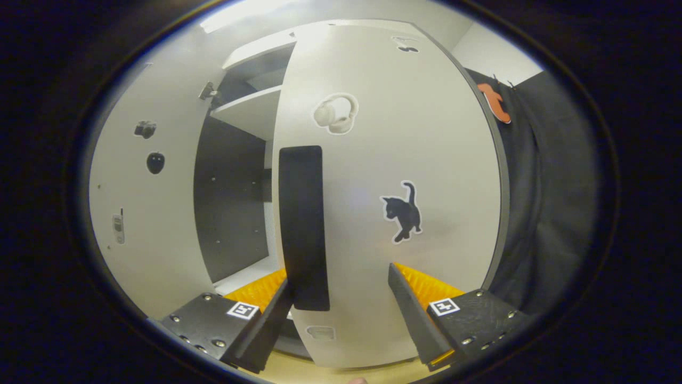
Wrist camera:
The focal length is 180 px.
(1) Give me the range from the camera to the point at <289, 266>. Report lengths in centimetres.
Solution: That's 11.2 cm.
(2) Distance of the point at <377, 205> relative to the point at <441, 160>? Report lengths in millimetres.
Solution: My estimate is 83 mm.
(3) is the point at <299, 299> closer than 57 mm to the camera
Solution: No
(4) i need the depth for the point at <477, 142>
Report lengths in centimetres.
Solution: 13.9 cm or so.
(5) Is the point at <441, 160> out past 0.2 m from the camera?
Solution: No
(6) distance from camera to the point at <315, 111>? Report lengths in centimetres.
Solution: It's 15.5 cm away.
